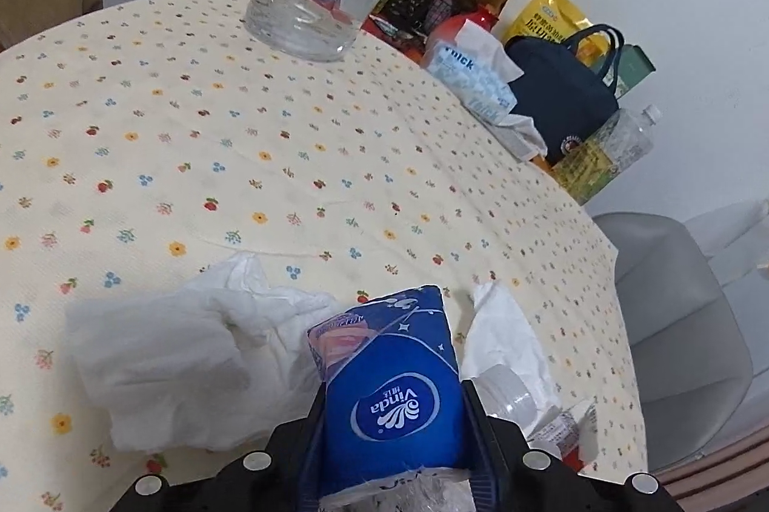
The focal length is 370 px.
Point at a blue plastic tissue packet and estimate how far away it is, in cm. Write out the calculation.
Position in the image: (386, 357)
Opposite edges: (325, 399), (461, 389)
Span in pixels = √((461 - 325)² + (399 - 389)²) = 136 px
Actual span ≈ 4.0 cm
Depth = focal length · actual span / span in pixels = 370 · 4.0 / 136 = 10.9 cm
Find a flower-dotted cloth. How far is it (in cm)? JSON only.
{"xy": [137, 143], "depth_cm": 14.8}
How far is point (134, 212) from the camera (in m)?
0.133
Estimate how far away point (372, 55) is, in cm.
39.3
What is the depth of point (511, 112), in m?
0.556
